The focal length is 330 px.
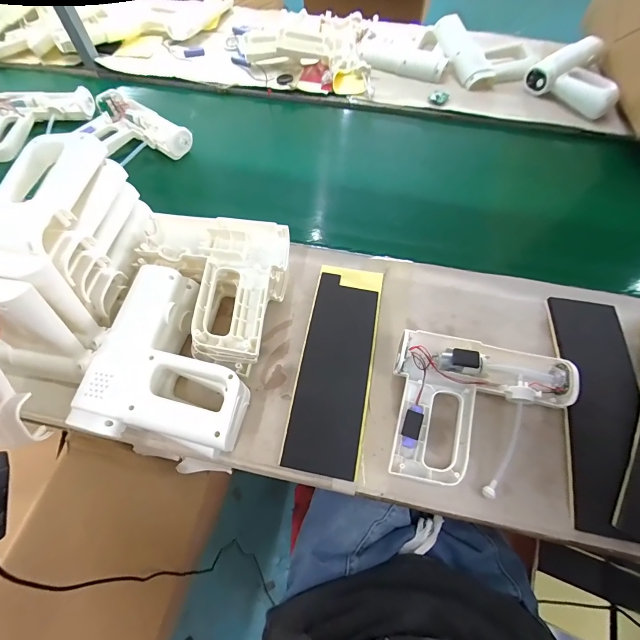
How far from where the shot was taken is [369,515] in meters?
0.452

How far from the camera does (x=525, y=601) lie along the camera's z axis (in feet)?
1.372

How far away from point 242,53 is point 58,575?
1011 millimetres

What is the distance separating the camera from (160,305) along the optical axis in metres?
0.412

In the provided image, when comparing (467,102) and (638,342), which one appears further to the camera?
(467,102)

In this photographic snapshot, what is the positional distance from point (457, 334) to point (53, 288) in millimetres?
497

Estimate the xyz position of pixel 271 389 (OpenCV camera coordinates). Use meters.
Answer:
(-0.066, 0.094, 0.443)

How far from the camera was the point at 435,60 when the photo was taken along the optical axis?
2.416ft

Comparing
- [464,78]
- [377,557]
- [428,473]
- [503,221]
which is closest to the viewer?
[428,473]

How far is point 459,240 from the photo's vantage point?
102.6cm

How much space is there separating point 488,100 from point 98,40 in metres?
0.920

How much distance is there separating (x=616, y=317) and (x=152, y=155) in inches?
33.47

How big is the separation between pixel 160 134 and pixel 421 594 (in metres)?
0.855

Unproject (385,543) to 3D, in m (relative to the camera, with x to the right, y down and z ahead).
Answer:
(0.088, 0.302, 0.440)

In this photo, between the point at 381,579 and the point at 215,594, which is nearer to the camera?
the point at 381,579

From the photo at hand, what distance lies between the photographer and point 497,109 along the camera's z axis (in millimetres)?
709

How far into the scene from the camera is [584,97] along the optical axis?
0.652 m

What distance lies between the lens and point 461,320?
0.482m

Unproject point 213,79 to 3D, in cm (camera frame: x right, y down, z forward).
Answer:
(-24.9, -56.1, 76.1)

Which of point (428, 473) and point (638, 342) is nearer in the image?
point (428, 473)

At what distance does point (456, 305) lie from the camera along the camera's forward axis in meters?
0.490

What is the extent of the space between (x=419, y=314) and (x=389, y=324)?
5.0 cm

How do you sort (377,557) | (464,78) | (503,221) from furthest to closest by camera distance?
1. (503,221)
2. (464,78)
3. (377,557)
